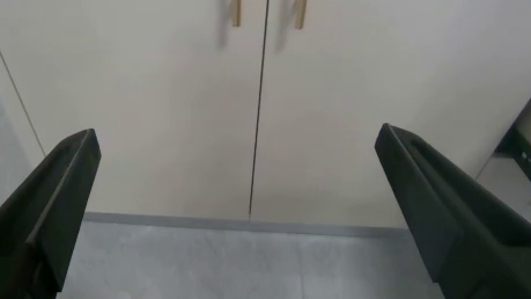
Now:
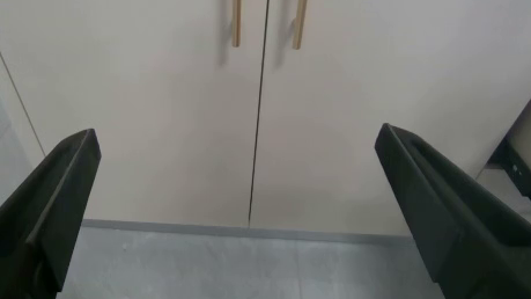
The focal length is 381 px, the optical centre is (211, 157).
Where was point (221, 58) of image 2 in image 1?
[221, 40]
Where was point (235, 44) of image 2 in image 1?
[236, 24]
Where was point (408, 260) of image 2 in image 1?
[412, 254]
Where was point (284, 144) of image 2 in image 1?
[285, 132]
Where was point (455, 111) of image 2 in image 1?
[462, 97]
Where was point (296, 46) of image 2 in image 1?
[299, 26]
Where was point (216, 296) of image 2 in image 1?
[216, 290]
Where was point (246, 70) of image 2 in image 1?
[247, 52]
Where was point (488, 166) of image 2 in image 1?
[495, 155]
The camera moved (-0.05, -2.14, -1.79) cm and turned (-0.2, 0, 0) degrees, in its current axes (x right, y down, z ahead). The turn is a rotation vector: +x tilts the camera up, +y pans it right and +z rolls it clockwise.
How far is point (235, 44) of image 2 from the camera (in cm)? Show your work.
Same point in image 1: (236, 24)
Lens distortion: small
With the camera's turn undone = (236, 24) rotated by (0.2, 0, 0) degrees = (236, 23)
Disparity in y = 23 - 44 = -21 px
Pixels from centre = 23 - 157 = -134 px
Depth = (focal length × move down - pixels from centre × move ahead) / disparity = (381 × (-2.14) - (-134) × (-1.79)) / (-21) = (-815.34 - 239.86) / (-21) = -1055.2 / (-21) = 50.2 cm
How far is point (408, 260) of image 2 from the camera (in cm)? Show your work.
Same point in image 1: (412, 254)
Lens distortion: small
With the camera's turn undone = (412, 254) rotated by (0.2, 0, 0) degrees = (412, 253)
Disparity in y = 253 - 260 = -7 px, too small to triangulate
Depth ≈ 88.4 cm
